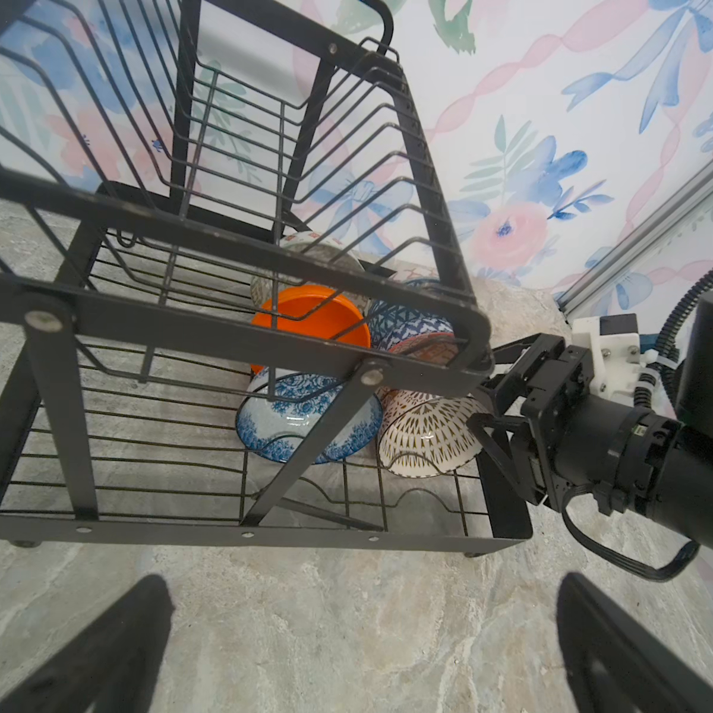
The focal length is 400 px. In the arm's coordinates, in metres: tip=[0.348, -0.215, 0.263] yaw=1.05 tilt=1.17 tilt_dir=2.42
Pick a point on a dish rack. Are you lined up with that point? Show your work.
Dish rack: pixel (109, 456)
Spot straight below the gripper: (207, 666)
Offset right in the image ~ -0.100 m
Offset up in the image ~ 0.125 m
Image right, in the arm's axes = (cos(yaw), sin(yaw)) = (cos(1.05), sin(1.05)) = (0.498, 0.867)
Image up, in the arm's axes = (-sin(yaw), cos(yaw)) = (-0.867, 0.498)
Move = offset right * image right + offset up * image up = -0.100 * (0.498, 0.867) + 0.125 * (-0.867, 0.498) = (-0.158, -0.024) m
Goal = tip + move = (0.348, -0.215) + (-0.158, -0.024) = (0.190, -0.239) m
Length of the move = sqrt((-0.158)**2 + (-0.024)**2) = 0.160 m
Lined up (within 0.02 m)? 0.160 >= 0.02, so no
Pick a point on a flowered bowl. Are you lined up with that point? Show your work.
Flowered bowl: pixel (272, 424)
Spot straight below the gripper: (207, 666)
Offset right in the image ~ 0.013 m
Offset up in the image ~ 0.153 m
Image right, in the arm's axes = (cos(yaw), sin(yaw)) = (cos(1.05), sin(1.05)) = (0.498, 0.867)
Image up, in the arm's axes = (-sin(yaw), cos(yaw)) = (-0.867, 0.498)
Move = offset right * image right + offset up * image up = 0.013 * (0.498, 0.867) + 0.153 * (-0.867, 0.498) = (-0.126, 0.087) m
Goal = tip + move = (0.348, -0.215) + (-0.126, 0.087) = (0.222, -0.128) m
Length of the move = sqrt((-0.126)**2 + 0.087**2) = 0.153 m
Lined up (within 0.02 m)? 0.153 >= 0.02, so no
